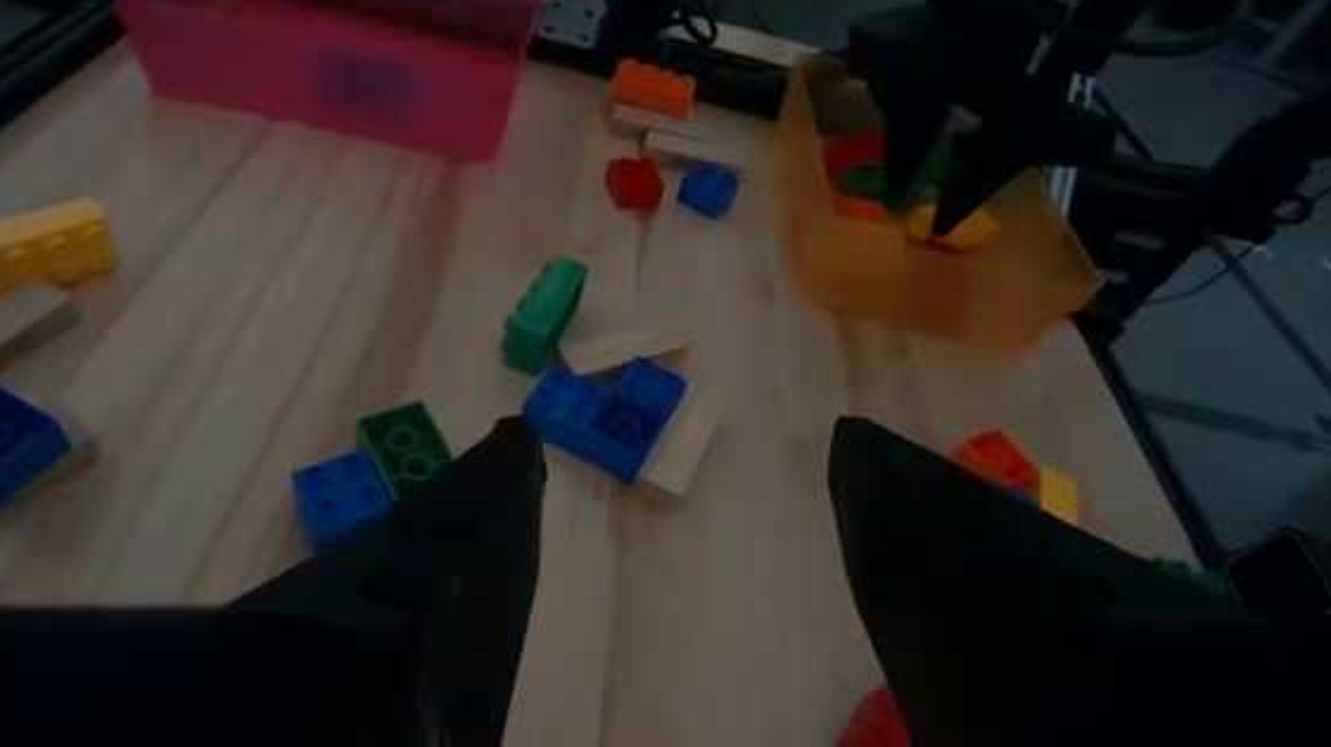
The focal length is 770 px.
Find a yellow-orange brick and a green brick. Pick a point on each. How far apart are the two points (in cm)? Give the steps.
Yellow-orange brick: pixel (48, 245), depth ~ 36.4 cm
Green brick: pixel (402, 442), depth ~ 34.4 cm
Gap in the image plane ~ 19.8 cm
Depth gap = 36.4 - 34.4 = 2.0 cm
Straight-line distance = sqrt(gap in the image plane**2 + depth gap**2) = sqrt(19.8**2 + 2.0**2) = 19.9 cm
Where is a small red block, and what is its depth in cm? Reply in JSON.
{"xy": [634, 181], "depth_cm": 53.2}
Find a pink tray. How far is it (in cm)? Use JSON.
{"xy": [285, 55], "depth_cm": 48.0}
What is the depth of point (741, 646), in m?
0.331
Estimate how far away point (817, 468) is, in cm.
41.1
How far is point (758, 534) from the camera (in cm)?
37.3
